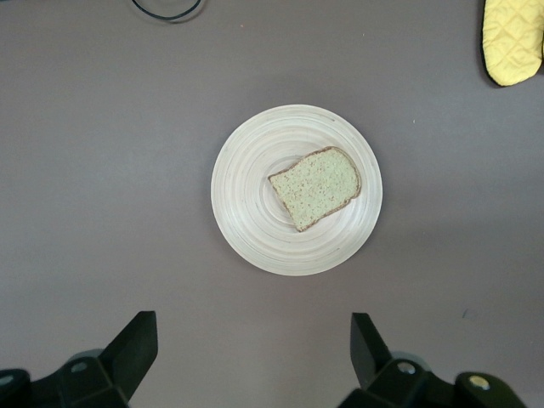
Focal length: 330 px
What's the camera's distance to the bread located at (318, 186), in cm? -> 58.5 centimetres
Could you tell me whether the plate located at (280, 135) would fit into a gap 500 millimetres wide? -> yes
